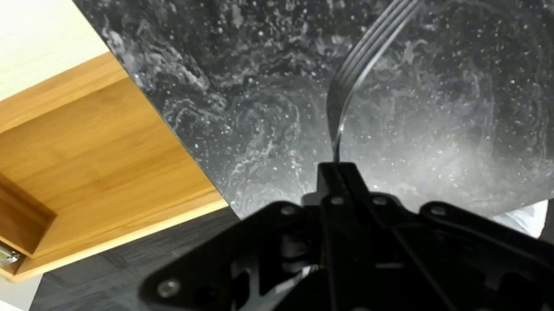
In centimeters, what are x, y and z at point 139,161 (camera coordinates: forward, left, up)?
(40.8, 15.8, -0.7)

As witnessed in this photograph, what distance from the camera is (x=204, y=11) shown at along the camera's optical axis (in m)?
0.168

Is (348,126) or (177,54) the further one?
(348,126)

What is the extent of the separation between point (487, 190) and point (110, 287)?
2.000 metres

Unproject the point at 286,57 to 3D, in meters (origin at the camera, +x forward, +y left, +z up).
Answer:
(0.190, -0.005, 0.053)

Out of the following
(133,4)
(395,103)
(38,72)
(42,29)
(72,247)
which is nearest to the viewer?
(133,4)

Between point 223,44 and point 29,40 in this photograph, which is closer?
point 223,44

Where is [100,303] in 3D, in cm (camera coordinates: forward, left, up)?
(195.3, 97.0, -81.2)

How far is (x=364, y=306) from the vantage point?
2.83 inches

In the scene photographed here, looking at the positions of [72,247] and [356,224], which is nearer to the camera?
[356,224]

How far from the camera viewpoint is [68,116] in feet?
1.170

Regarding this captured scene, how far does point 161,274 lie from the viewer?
9.0 centimetres

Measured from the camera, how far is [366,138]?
238 mm

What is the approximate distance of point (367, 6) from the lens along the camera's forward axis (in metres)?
0.178

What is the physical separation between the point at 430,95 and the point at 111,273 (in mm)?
1929

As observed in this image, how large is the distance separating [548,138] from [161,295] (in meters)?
0.292

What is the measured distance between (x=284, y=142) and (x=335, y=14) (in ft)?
0.281

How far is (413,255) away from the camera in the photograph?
0.302ft

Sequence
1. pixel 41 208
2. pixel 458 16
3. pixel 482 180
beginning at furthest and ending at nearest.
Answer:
pixel 41 208 → pixel 482 180 → pixel 458 16

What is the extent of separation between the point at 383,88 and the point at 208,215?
1.501m

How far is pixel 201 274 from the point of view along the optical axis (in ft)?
0.296

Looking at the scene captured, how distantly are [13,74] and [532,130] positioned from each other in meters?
0.442

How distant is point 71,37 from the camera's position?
318 millimetres
